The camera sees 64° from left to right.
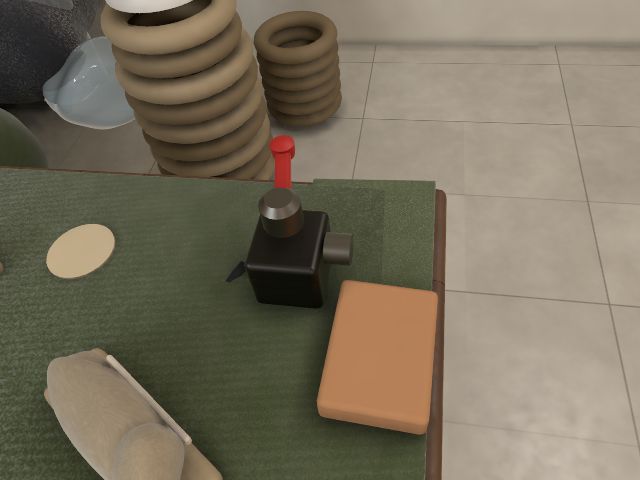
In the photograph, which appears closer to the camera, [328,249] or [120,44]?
[328,249]

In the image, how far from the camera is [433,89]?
2157mm

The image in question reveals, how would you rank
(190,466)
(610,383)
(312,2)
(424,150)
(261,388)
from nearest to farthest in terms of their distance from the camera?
(190,466) → (261,388) → (610,383) → (424,150) → (312,2)

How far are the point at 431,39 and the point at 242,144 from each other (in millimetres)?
1205

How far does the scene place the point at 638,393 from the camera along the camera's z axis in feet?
4.257

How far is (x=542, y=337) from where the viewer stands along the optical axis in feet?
4.646

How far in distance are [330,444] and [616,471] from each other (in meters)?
0.950

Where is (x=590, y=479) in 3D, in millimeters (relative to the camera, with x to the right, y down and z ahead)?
(631, 559, 1186)

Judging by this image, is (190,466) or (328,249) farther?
(328,249)

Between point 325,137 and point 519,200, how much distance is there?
77.2 cm

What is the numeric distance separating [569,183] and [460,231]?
44.3cm

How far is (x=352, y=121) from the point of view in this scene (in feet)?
6.809

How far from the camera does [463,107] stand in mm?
2065

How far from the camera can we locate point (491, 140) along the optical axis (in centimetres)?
192.9

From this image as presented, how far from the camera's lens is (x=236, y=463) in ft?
1.965

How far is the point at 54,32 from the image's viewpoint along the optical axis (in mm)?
1965

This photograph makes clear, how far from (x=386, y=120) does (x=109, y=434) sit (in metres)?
1.738

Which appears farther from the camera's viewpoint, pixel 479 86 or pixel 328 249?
pixel 479 86

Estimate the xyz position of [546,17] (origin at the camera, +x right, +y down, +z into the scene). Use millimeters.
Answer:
(973, -956, 2183)

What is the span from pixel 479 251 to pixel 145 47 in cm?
114.4

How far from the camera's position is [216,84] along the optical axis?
1.450m

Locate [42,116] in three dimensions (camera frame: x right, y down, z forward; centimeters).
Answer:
(-125.6, -55.9, 229.9)

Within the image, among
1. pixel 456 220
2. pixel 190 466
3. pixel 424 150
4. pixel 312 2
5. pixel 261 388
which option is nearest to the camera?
pixel 190 466
